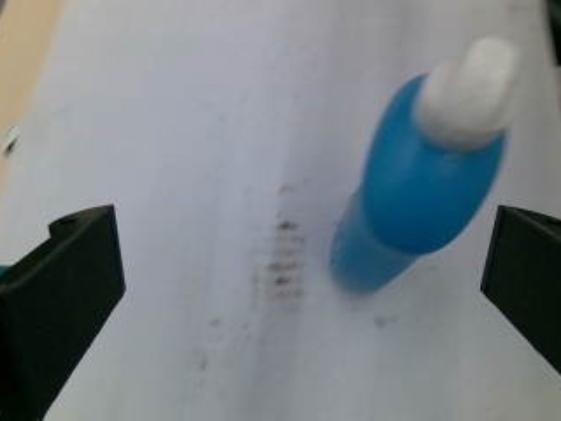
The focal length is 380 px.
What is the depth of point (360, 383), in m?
0.274
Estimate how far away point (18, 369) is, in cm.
6.1
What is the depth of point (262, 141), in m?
0.344
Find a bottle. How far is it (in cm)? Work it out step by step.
Location: (437, 146)
Edge pixels: (374, 143), (487, 189)
Apparent size = sqrt((487 - 374)^2 + (189 - 143)^2) = 122 px
Actual size ≈ 4.7 cm
Distance from the camera = focal length * actual size / apparent size = 380 * 4.7 / 122 = 14.6 cm
